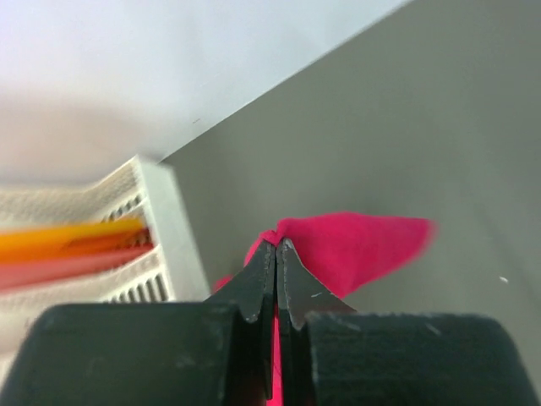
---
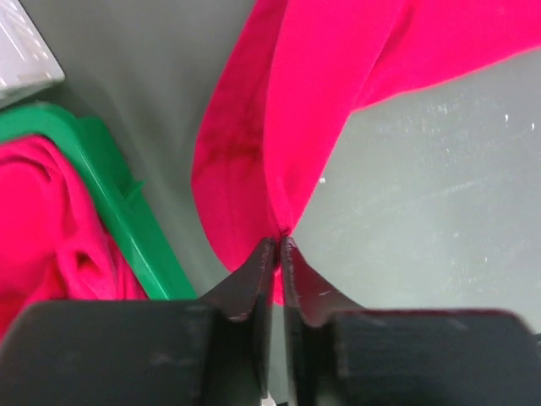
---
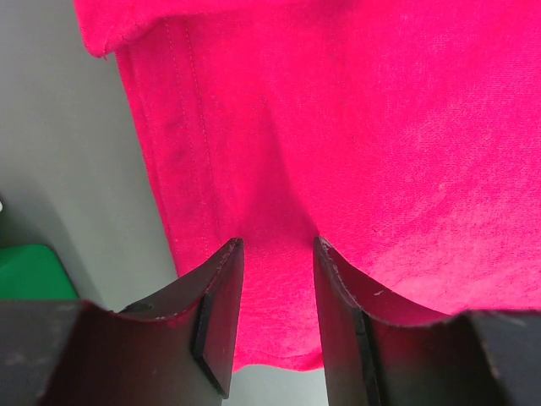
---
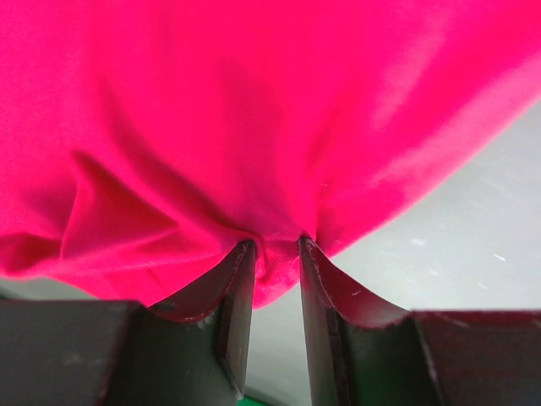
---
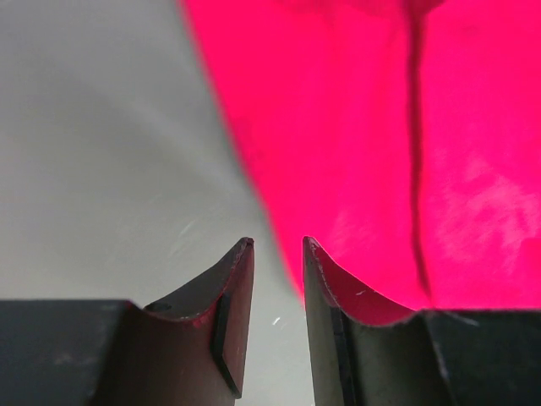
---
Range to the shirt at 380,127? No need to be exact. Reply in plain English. It's 0.17 meters away.
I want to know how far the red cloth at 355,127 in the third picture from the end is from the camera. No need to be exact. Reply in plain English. Roughly 0.13 meters from the viewpoint.
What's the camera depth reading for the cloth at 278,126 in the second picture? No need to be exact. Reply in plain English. It's 0.17 meters away.
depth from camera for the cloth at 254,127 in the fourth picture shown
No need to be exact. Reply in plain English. Depth: 0.12 meters.
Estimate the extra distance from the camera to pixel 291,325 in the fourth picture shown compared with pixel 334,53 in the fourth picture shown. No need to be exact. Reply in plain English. About 0.10 meters further away.
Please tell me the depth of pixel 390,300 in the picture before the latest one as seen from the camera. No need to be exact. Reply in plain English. Maybe 0.18 meters.
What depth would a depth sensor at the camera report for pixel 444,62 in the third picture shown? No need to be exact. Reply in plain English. 0.12 meters, roughly.
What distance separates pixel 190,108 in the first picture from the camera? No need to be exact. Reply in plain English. It's 0.53 meters away.
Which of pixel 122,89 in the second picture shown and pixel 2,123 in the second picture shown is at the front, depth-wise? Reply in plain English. Pixel 2,123 in the second picture shown is closest.
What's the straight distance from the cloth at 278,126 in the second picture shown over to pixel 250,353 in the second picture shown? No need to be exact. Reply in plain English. roughly 0.13 meters
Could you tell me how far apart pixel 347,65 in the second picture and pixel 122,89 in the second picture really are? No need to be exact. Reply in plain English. That's roughly 0.14 meters.
